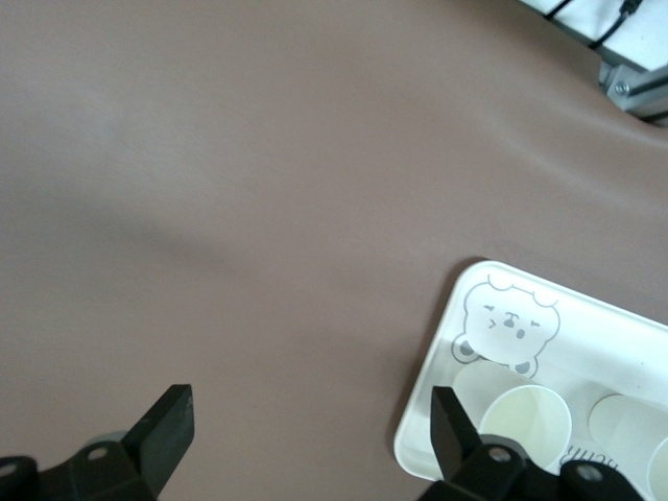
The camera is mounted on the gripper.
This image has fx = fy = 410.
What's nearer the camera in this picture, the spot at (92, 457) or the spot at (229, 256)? The spot at (92, 457)
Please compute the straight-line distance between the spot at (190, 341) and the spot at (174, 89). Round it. 22 centimetres
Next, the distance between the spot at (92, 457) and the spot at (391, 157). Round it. 32 centimetres
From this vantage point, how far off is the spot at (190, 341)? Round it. 36 centimetres
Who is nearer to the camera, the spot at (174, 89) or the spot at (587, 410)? The spot at (174, 89)
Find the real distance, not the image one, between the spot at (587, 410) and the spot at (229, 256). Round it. 39 centimetres
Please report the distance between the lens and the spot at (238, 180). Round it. 35 centimetres
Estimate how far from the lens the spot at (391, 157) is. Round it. 37 centimetres
